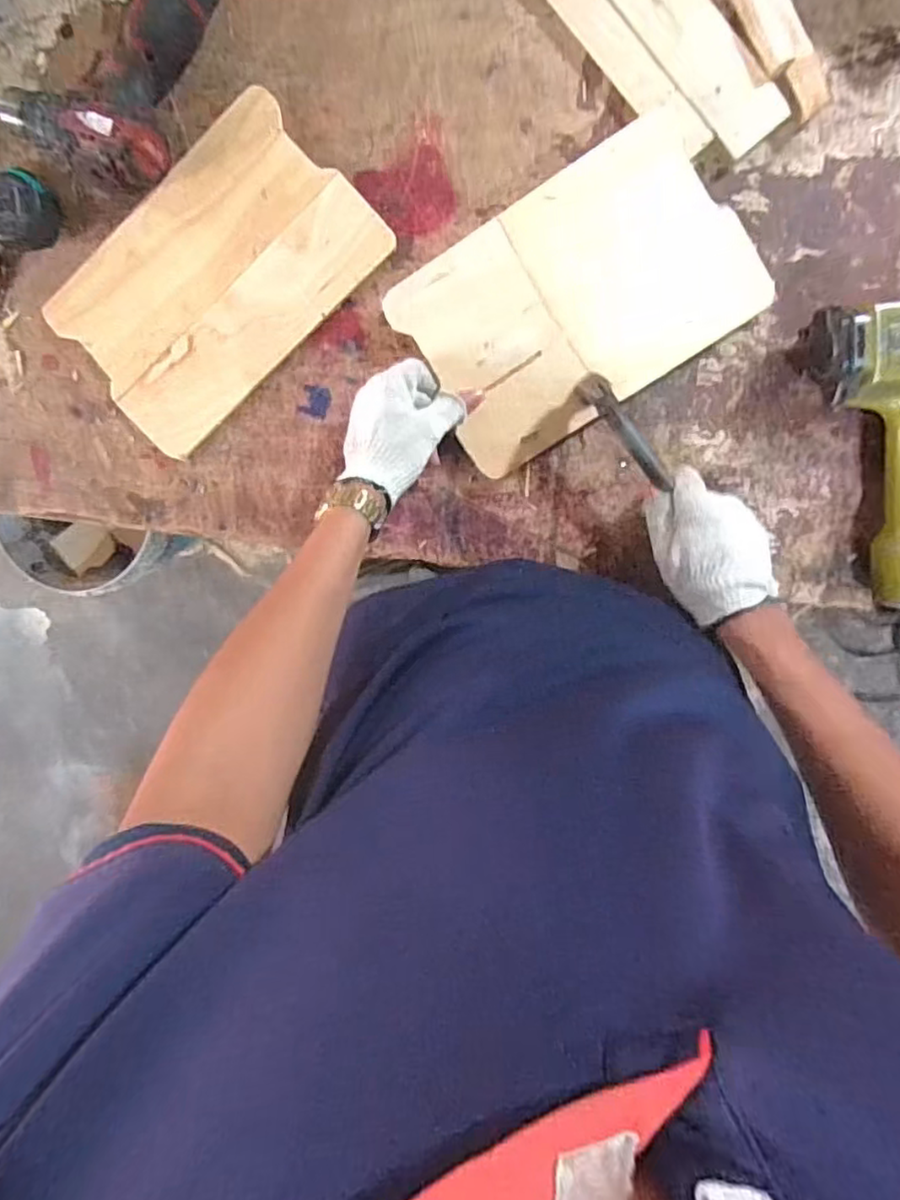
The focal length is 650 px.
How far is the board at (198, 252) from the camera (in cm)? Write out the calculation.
Opposite edges: (111, 399), (339, 171)
Real size ~ 29.1 cm
Size in pixels = sqrt((339 - 111)**2 + (399 - 171)**2) = 322 px
Distance = focal length * real size / size in pixels = 650 * 29.1 / 322 = 58.7 cm
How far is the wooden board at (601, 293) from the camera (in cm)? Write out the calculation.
Opposite edges: (458, 436), (754, 244)
Real size ~ 29.9 cm
Size in pixels = sqrt((754 - 458)**2 + (436 - 244)**2) = 353 px
Distance = focal length * real size / size in pixels = 650 * 29.9 / 353 = 55.1 cm
